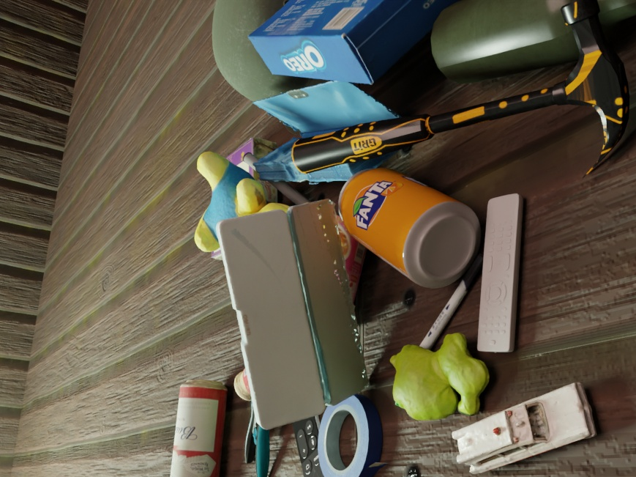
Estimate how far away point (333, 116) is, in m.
0.720
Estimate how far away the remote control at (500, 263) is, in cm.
55.1
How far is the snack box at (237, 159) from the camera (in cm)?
97.9
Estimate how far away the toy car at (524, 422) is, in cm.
49.1
